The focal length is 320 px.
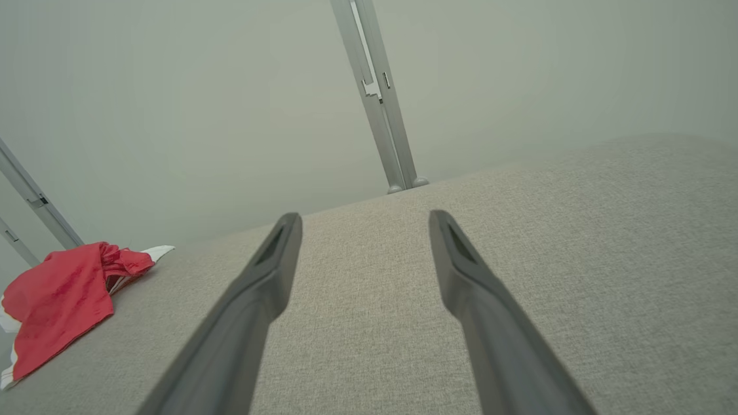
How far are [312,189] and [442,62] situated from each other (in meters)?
0.423

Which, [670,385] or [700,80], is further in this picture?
[700,80]

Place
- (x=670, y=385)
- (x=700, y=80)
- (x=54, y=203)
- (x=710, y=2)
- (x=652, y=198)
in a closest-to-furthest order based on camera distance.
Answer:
(x=670, y=385), (x=652, y=198), (x=710, y=2), (x=700, y=80), (x=54, y=203)

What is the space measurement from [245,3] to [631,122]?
2.840ft

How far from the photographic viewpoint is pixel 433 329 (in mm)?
265

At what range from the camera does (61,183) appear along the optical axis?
85.3 centimetres

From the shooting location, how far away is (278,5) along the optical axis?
624 mm

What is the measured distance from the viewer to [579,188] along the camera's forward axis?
1.218 ft

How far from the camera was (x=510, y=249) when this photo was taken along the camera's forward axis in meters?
0.315

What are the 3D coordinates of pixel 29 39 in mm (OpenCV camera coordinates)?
(-789, -389, 662)

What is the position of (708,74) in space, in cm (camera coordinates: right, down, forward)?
(70.8, -27.7, 65.6)

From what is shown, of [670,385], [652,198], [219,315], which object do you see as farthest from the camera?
[652,198]

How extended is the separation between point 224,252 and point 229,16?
49.2 centimetres

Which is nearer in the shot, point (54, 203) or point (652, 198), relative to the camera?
point (652, 198)

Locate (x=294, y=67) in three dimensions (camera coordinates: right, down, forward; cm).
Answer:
(-16.0, -30.4, 68.2)

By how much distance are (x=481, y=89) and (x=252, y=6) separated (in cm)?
50.9

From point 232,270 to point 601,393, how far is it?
1.297 ft

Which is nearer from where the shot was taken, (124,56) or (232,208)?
(124,56)

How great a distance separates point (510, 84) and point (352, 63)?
1.108 ft

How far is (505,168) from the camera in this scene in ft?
1.550

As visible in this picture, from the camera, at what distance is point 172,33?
25.78 inches

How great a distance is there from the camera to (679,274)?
0.805 ft

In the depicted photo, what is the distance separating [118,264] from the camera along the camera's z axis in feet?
1.569
